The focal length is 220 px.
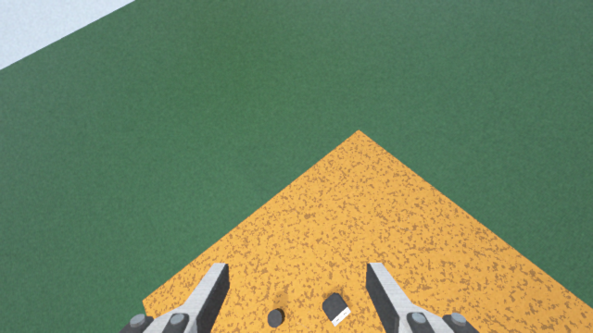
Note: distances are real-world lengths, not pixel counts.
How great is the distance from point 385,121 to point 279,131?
742 millimetres

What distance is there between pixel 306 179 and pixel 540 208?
1.37 meters

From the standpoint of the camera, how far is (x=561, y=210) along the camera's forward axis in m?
1.08

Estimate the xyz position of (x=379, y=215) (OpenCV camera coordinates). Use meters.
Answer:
(0.152, 0.089, 0.401)

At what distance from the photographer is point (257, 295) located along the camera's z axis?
373 millimetres

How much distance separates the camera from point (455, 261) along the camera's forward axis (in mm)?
349

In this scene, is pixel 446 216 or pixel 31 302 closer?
pixel 446 216

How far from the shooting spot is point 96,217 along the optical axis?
1513mm

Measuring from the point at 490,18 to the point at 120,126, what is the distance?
3.24m

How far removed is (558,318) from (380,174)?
0.30 m

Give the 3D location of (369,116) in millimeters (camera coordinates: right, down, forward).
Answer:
(508, -353, 1535)

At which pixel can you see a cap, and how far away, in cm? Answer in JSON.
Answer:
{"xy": [275, 317], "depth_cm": 33.3}

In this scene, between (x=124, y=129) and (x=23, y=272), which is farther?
(x=124, y=129)

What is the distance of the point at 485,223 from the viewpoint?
1.10 metres

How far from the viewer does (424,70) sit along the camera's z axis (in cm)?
164.5

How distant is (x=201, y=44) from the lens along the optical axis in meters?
2.33

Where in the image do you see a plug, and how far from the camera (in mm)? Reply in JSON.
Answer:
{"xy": [335, 308], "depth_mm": 336}

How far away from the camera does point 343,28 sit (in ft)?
6.75

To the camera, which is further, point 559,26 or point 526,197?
point 559,26
